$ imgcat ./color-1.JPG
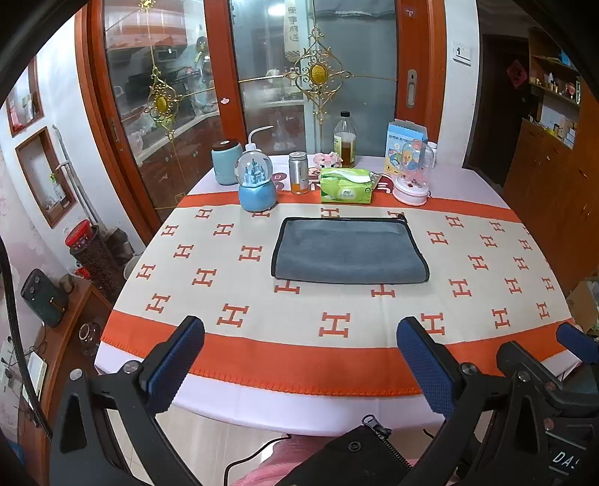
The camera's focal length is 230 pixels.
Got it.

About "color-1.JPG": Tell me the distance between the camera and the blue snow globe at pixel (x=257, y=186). 0.548 m
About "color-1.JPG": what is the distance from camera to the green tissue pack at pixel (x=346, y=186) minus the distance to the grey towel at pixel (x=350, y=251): 0.102 m
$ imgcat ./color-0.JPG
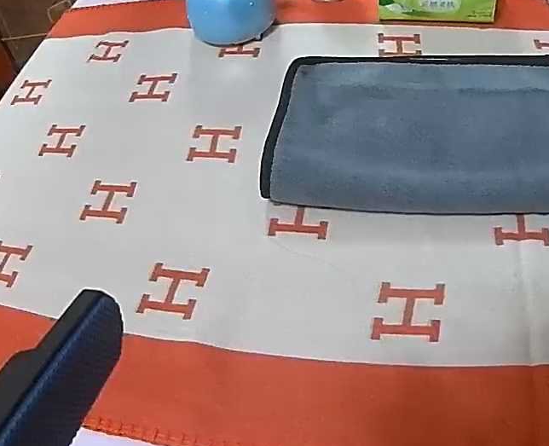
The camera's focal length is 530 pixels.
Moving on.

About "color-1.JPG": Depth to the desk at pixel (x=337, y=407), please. 0.264 m
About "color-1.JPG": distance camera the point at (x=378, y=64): 0.596 m
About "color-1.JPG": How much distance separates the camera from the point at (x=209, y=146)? 0.938 m
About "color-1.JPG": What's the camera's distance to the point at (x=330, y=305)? 0.386 m
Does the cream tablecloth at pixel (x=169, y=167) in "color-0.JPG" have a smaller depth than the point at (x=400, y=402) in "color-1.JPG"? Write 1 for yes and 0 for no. 0
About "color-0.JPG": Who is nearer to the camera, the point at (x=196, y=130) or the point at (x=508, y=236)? the point at (x=508, y=236)
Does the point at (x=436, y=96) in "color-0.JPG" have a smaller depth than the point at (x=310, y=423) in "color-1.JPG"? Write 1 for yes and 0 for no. 0
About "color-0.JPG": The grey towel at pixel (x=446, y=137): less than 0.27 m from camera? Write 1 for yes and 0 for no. 0
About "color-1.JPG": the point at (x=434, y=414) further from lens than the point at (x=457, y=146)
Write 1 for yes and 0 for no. 0
